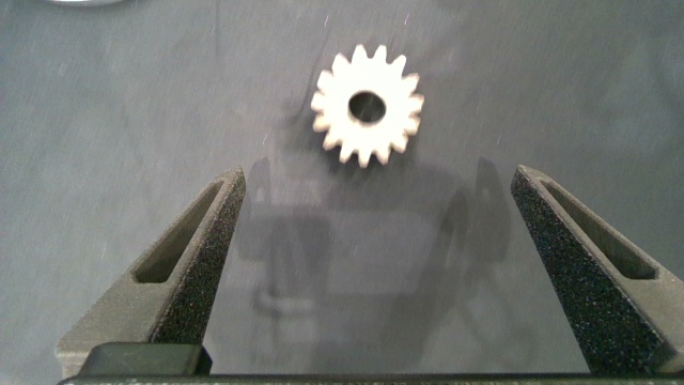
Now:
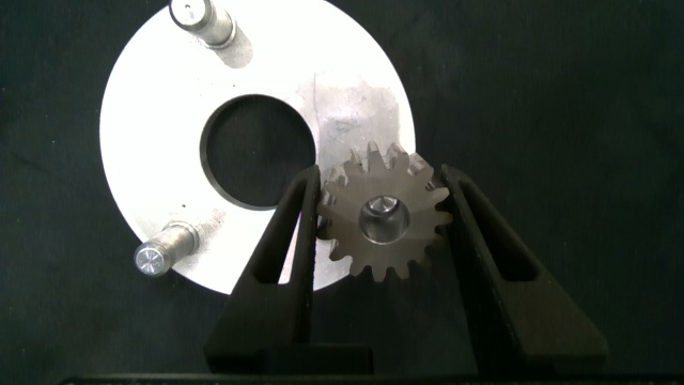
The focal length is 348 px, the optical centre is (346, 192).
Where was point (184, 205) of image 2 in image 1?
out of view
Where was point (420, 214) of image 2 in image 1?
moved
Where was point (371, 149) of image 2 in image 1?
moved
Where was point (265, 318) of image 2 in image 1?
on the gripper
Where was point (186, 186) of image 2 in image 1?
out of view
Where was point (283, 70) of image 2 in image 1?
out of view
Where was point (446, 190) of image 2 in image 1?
on the gripper
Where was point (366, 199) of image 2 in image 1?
moved
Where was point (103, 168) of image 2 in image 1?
out of view
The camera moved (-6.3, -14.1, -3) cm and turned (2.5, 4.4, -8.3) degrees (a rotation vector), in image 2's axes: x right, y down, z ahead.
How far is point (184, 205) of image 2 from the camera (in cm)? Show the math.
Match in image 1: out of view, so can't triangulate
Depth: about 16.0 cm
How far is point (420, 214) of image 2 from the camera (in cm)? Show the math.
Match in image 1: it moved, so can't triangulate
Depth: about 10.2 cm
